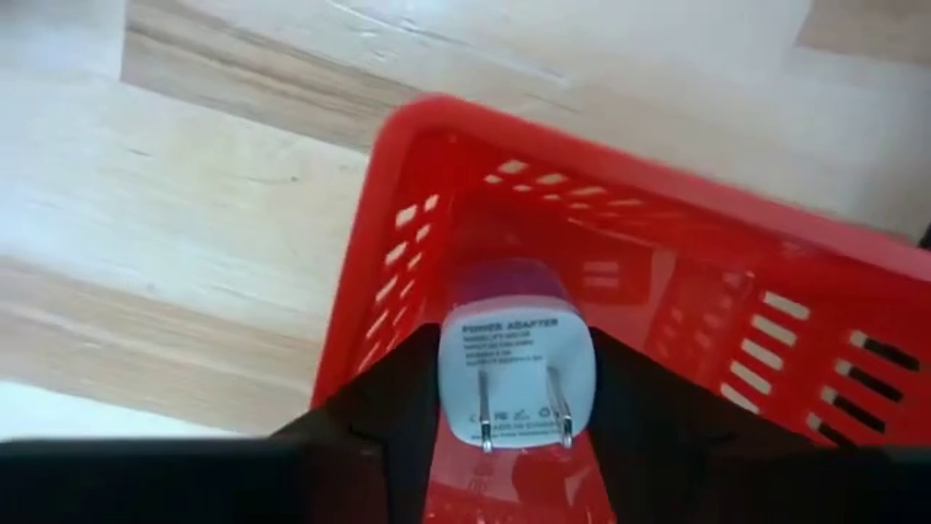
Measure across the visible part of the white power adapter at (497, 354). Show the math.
Physical size ≈ 2.7 cm
Endpoints: (439, 358), (593, 350)
Size in the image = √((593 − 439)² + (358 − 350)²) = 154 px
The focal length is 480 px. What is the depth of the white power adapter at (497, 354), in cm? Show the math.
Distance = focal length × physical size ÷ size in the image = 480 × 2.7 ÷ 154 = 8.4 cm
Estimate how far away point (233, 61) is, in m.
0.113
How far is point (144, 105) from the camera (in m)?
0.115
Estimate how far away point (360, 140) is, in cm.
11.8
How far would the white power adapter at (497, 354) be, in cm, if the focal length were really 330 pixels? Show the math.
Distance = focal length × physical size ÷ size in the image = 330 × 2.7 ÷ 154 = 5.8 cm
